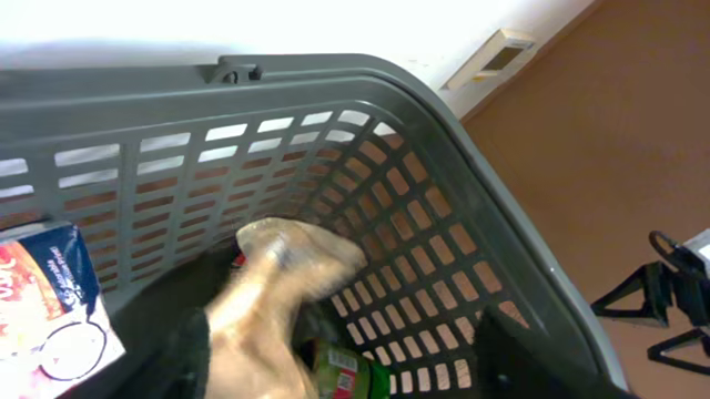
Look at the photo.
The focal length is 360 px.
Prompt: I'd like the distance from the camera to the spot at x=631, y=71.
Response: 624 mm.

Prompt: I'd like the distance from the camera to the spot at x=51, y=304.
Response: 168 mm.

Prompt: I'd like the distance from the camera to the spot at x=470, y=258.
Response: 283 mm.

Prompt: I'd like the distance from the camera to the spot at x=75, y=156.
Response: 170 mm.

